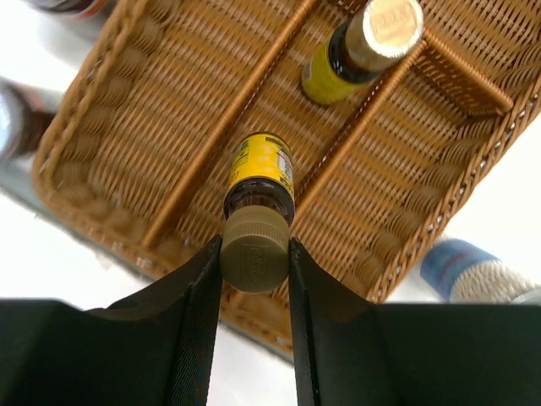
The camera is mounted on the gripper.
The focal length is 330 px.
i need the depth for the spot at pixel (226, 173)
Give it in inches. around 12.1 inches
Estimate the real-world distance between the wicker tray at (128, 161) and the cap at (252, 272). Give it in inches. around 8.7 inches
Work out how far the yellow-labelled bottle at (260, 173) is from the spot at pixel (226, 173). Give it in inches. around 5.7 inches
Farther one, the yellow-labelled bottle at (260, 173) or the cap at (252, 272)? the yellow-labelled bottle
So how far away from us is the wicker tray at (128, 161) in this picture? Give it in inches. around 11.9 inches
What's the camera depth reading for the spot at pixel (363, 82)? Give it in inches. around 7.6 inches
